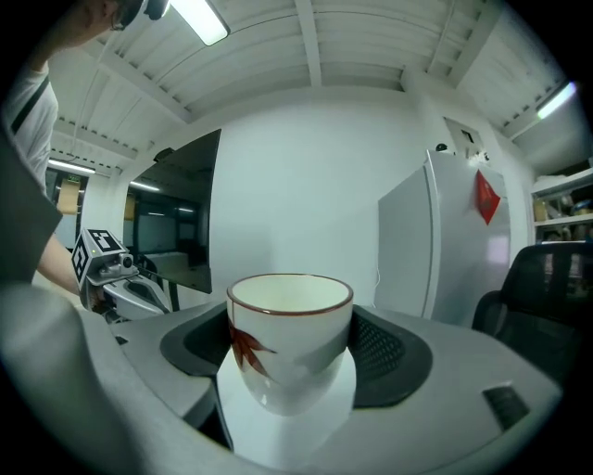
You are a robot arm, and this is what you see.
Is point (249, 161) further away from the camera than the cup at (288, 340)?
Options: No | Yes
Yes

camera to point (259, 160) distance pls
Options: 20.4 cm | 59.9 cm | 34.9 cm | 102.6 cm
102.6 cm

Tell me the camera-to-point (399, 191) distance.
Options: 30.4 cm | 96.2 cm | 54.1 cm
54.1 cm

